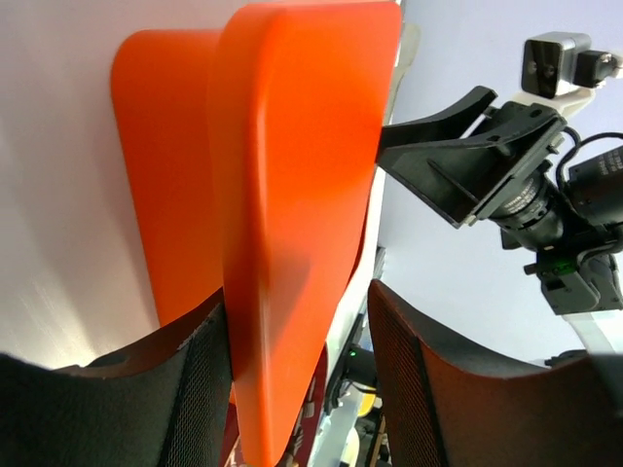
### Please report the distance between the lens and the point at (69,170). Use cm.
12.4 centimetres.

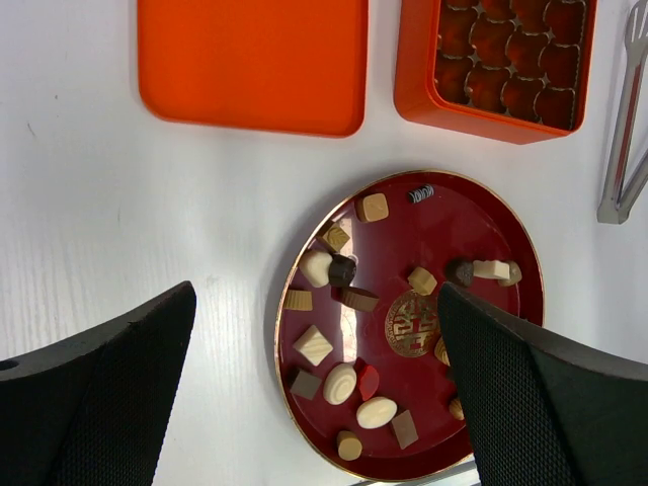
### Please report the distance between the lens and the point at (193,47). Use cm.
31.1 centimetres.

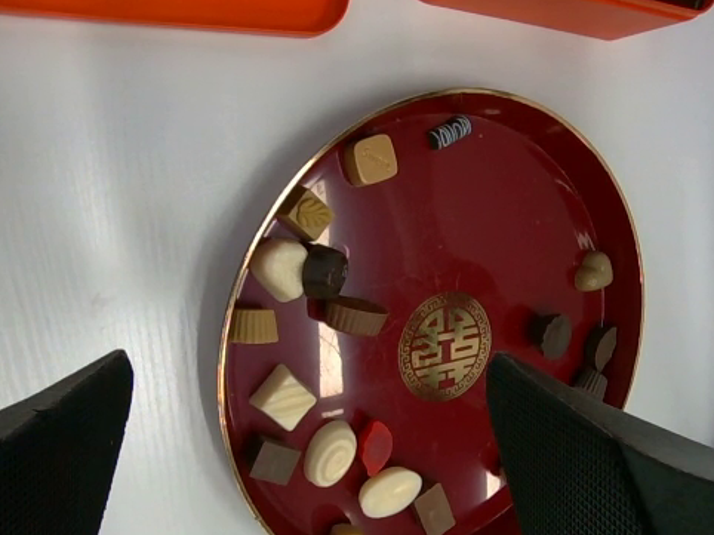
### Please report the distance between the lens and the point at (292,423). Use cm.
30.5 centimetres.

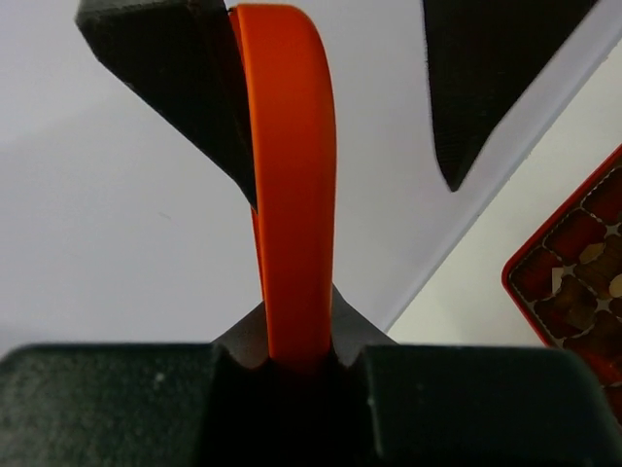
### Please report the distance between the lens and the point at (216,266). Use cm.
56.9 centimetres.

